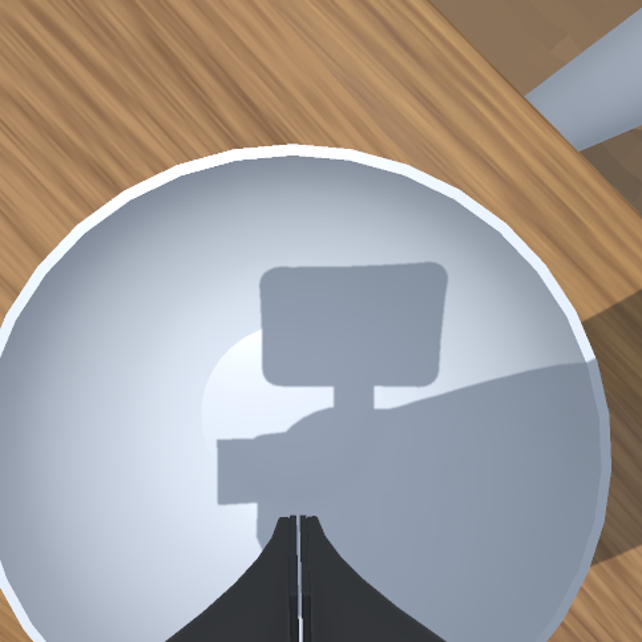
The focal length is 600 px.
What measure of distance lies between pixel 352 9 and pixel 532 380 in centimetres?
15.6

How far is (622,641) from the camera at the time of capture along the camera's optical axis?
26.3 cm

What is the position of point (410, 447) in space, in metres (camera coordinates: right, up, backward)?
(0.036, -0.051, -0.244)

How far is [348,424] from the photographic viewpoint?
0.24 metres

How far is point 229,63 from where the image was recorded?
0.24m

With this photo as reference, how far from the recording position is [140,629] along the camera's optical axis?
0.20 meters

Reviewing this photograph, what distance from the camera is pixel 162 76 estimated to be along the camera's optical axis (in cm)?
23.5

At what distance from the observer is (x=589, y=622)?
0.26 meters

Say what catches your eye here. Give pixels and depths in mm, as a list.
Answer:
- bowl [286,400]: 243 mm

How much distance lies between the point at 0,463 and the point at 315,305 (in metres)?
0.12

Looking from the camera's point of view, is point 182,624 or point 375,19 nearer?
point 182,624

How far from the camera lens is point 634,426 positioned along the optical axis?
25.6cm

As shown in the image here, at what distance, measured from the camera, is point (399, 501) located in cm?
24.2

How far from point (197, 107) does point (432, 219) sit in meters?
0.11

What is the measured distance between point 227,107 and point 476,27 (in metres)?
1.07

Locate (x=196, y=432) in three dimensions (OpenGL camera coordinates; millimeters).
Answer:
(-51, -45, -241)
